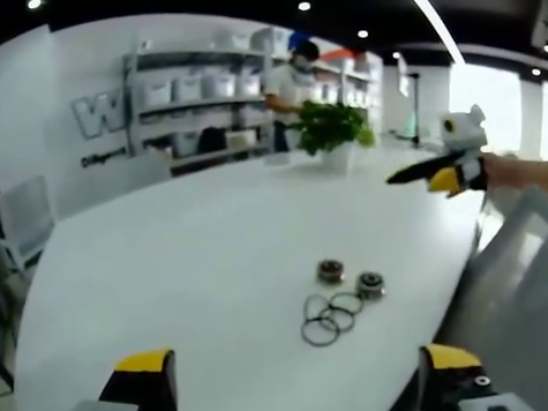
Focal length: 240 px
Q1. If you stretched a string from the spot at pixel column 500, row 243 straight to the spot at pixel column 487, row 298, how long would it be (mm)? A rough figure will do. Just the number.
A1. 103

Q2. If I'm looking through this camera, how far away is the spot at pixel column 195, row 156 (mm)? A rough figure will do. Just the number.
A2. 2255

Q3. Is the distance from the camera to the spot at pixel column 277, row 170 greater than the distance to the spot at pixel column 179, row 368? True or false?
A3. true

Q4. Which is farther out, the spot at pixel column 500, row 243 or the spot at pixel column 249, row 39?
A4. spot at pixel column 249, row 39

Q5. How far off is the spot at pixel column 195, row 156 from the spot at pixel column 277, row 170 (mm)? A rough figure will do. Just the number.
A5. 1446

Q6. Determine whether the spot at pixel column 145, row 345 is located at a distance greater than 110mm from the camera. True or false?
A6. true

